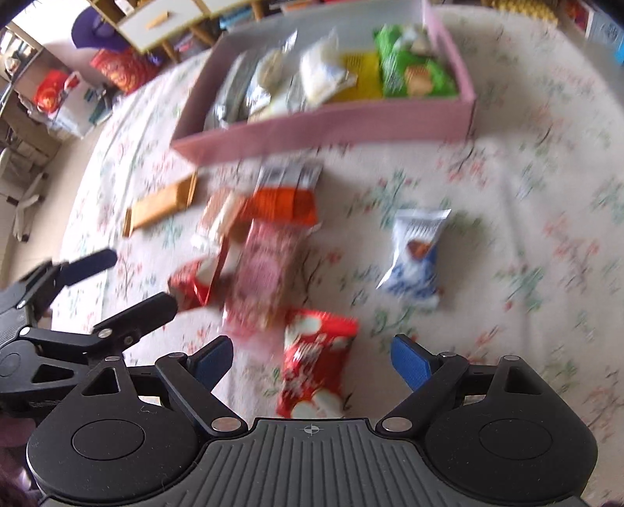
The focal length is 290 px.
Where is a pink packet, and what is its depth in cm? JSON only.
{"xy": [254, 300], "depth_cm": 17.8}
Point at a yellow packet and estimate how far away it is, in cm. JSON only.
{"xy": [362, 64], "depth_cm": 20.7}
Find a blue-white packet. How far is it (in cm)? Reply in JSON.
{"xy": [417, 229], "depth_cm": 16.8}
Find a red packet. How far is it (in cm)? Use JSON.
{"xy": [317, 338], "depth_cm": 15.3}
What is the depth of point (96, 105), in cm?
114.1
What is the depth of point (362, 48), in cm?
24.7
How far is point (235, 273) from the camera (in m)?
0.19
